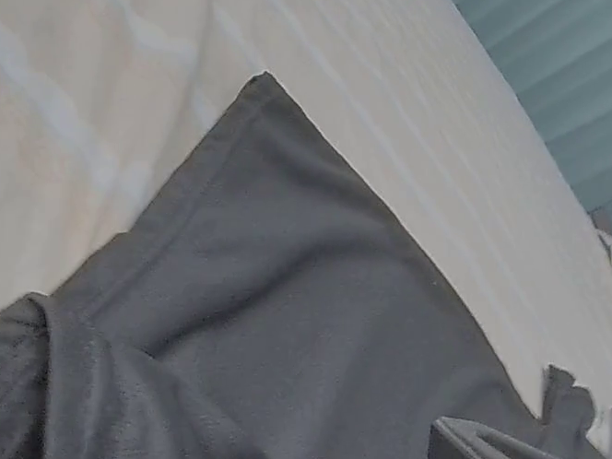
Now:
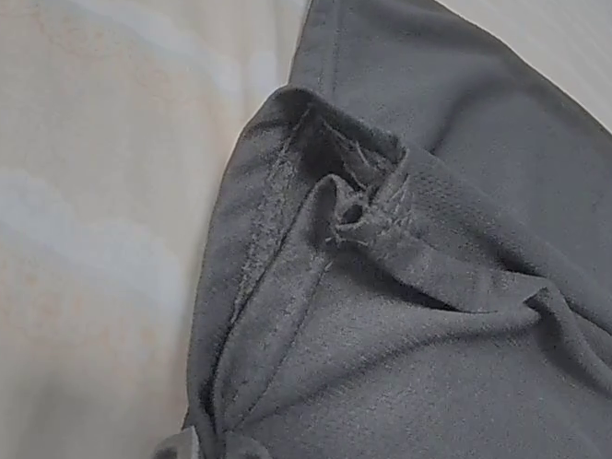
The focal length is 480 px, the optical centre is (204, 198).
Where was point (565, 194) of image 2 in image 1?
[394, 363]
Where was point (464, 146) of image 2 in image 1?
[300, 293]
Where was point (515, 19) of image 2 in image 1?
[426, 192]
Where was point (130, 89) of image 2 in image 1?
[11, 156]
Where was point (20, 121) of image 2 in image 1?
out of view
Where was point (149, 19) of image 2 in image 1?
[57, 101]
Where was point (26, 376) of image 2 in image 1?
out of view
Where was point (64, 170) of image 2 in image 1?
out of view
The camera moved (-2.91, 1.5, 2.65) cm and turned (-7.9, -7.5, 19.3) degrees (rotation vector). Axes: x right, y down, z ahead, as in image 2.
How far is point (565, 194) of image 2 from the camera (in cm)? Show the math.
Same point in image 1: (394, 363)
Lens distortion: too large to triangulate
Depth ≈ 20.5 cm
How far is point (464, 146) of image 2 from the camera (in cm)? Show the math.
Same point in image 1: (300, 293)
Lens distortion: too large to triangulate
Depth ≈ 18.3 cm
